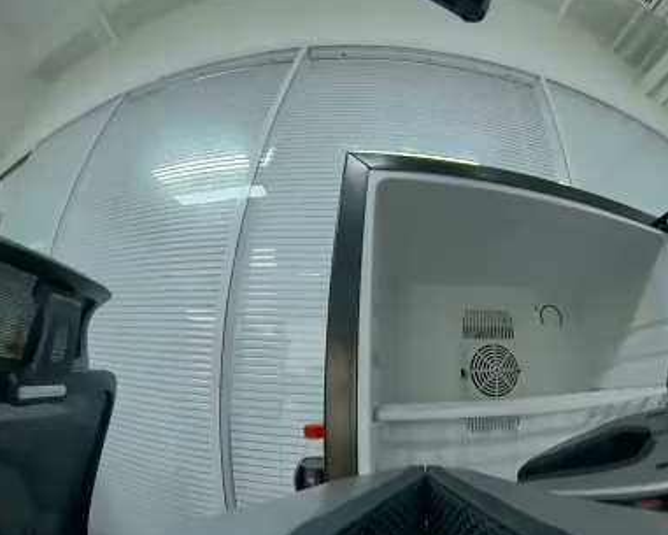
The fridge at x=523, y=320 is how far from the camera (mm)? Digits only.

350

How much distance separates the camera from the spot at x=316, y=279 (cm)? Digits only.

74.3

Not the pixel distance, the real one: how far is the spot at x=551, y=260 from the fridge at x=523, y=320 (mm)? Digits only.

118

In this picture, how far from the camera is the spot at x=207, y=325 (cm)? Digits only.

75.6

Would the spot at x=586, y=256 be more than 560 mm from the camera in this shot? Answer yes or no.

No

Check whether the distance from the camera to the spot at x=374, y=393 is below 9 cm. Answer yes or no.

No

